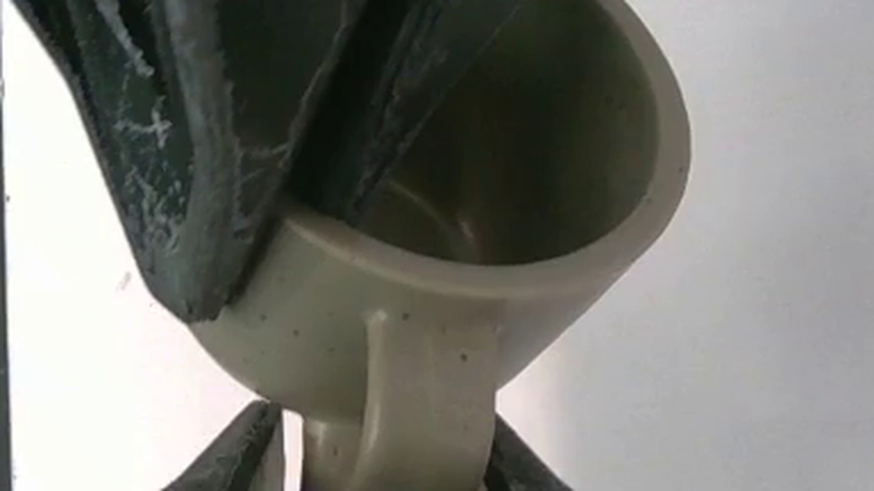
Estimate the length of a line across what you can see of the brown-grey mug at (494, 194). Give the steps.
Physical span ≈ 7.5 cm
Endpoints: (305, 451), (630, 10)
Span in pixels = √((630 − 305)² + (451 − 10)²) = 548 px
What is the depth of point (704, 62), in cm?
28.1
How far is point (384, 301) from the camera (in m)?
0.103
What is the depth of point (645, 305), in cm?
27.5
